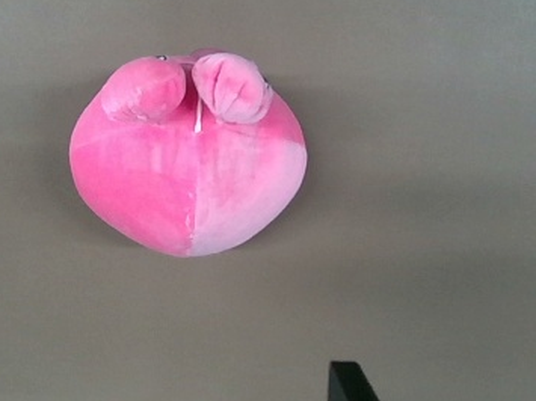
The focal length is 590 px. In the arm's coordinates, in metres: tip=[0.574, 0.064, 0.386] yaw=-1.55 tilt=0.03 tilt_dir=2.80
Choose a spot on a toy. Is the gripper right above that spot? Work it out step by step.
Toy: at (190, 156)
Going straight down, the gripper lands at: (187, 195)
Error right in the picture: about 0.003 m
Error up in the picture: about 0.028 m
Picture right, in the arm's axes = (cos(yaw), sin(yaw)) = (cos(-1.55), sin(-1.55)) = (0.021, -1.000)
Picture up, in the arm's axes = (-sin(yaw), cos(yaw)) = (1.000, 0.021)
Move = error right * picture right + error up * picture up = 0.003 * (0.021, -1.000) + 0.028 * (1.000, 0.021) = (0.028, -0.002) m
New position = tip + move = (0.574, 0.064) + (0.028, -0.002) = (0.602, 0.062) m
Distance to move = sqrt(0.028^2 + (-0.002)^2) = 0.028 m
Lined up (within 0.02 m)? 0.028 >= 0.02, so no
